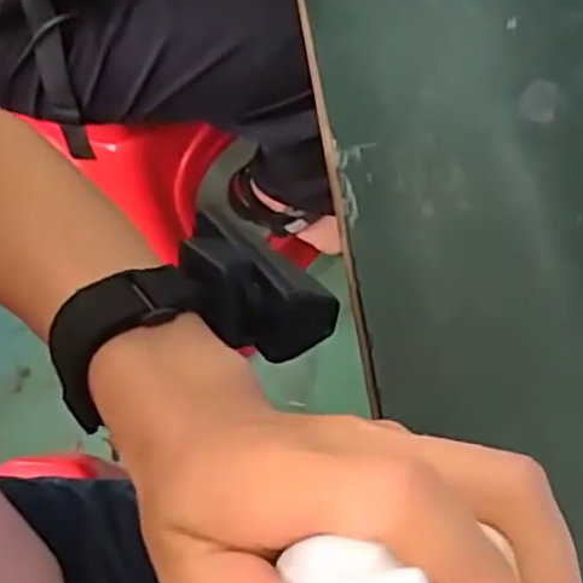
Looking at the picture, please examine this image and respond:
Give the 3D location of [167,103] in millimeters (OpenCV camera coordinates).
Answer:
(-105, -166, 704)

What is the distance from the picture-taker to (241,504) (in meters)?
0.180

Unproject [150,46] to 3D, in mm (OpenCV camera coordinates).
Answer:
(-113, -204, 668)

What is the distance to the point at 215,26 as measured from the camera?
641mm

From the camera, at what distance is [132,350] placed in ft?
0.861

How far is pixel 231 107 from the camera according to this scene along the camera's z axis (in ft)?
2.262

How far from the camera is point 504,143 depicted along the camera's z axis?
34.4 centimetres

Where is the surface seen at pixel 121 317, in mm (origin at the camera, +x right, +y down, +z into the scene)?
(-55, 9, 268)

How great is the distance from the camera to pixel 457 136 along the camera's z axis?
1.139ft

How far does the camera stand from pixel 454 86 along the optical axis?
1.187 feet

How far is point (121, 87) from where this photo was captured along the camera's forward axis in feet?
2.259

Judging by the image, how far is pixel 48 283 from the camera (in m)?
0.304
